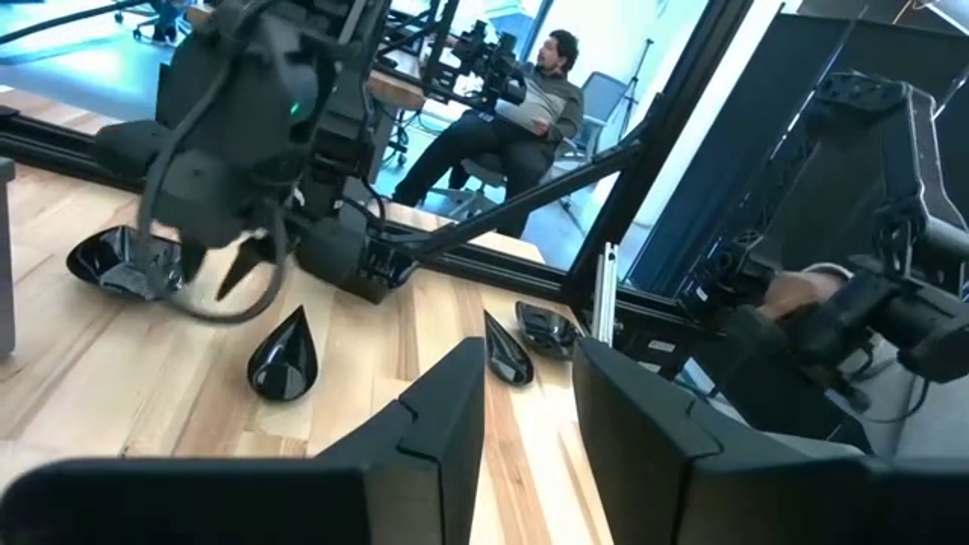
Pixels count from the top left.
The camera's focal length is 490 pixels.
To be level with the pointed black plate at (283, 368), the gripper must still advance 23 cm.
To line the gripper up with the pointed black plate at (283, 368), it needs to move 17 cm left.
Viewed through the wrist-mounted camera, the pointed black plate at (283, 368) is displaced vertically from the gripper's boresight by 14 cm down.
